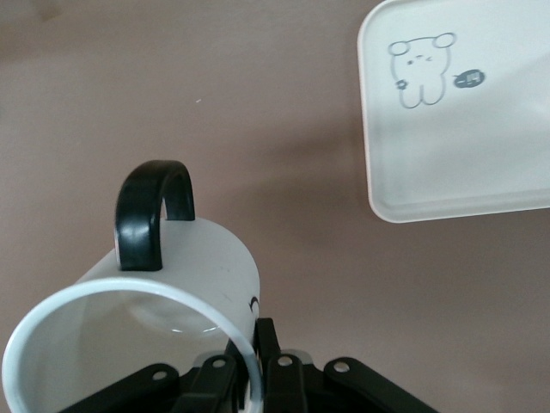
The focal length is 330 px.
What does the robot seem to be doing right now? Picking up or moving a mug
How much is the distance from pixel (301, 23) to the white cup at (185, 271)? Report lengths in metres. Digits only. 0.280
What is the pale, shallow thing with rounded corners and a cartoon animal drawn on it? A white tray
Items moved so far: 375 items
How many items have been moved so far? So far, 375 items have been moved.
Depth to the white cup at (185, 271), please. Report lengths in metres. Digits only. 0.125
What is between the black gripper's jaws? The rim of a white mug
